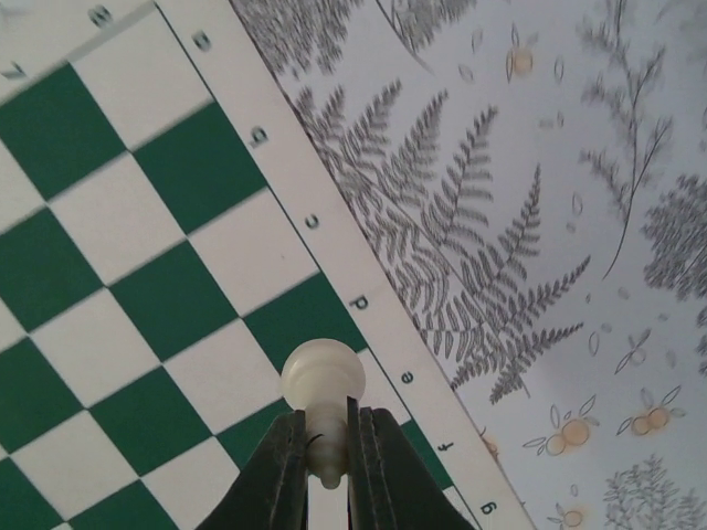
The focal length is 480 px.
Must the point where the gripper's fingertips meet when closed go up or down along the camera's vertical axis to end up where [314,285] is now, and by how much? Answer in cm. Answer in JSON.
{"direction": "up", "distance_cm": 2.7}

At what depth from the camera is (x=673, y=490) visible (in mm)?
221

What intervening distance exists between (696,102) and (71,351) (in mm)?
260

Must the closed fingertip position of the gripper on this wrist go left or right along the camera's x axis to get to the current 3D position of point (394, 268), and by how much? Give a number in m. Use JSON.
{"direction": "right", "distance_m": 0.020}

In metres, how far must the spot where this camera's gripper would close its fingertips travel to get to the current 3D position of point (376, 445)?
0.02

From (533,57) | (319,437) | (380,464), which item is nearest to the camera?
(380,464)

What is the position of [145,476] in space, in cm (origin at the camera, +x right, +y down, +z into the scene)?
(-8.7, 8.8, 19.1)

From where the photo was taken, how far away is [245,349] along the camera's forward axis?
186 mm

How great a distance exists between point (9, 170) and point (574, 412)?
9.64 inches

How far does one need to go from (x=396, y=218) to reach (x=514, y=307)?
0.06m

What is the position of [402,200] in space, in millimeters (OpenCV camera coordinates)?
(18, -25, 183)

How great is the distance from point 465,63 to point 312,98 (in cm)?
5.8

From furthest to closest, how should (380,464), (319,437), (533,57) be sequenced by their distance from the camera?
(533,57), (319,437), (380,464)

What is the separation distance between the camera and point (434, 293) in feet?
0.63

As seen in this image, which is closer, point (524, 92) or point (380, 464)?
point (380, 464)

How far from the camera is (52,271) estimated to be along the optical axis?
0.17 meters

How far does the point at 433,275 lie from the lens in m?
0.19

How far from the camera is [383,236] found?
0.18 m

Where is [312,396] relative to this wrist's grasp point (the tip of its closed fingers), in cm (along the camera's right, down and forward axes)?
(-0.6, -0.4, 1.3)

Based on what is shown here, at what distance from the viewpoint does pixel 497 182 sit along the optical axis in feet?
0.61

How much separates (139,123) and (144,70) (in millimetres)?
18

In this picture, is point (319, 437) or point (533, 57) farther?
point (533, 57)

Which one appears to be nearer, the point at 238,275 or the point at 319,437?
the point at 319,437

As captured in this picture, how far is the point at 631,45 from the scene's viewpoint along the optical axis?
0.18 meters

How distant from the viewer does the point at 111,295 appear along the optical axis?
176 mm

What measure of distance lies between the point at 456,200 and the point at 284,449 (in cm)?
13.4

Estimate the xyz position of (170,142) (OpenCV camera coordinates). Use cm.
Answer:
(-6.7, -4.4, 16.9)
